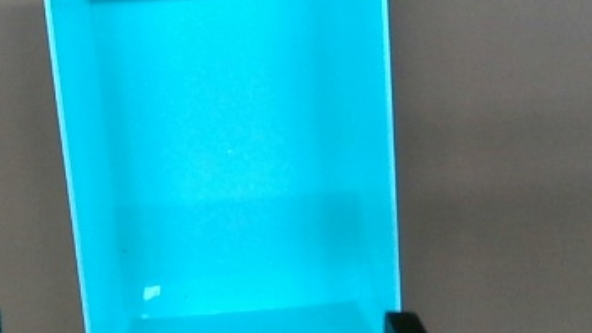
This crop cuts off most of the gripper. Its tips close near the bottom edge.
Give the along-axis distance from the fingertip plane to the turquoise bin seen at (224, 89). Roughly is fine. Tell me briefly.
41 cm along the approach axis.
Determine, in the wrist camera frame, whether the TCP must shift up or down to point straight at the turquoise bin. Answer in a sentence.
Head up to aim at the turquoise bin.
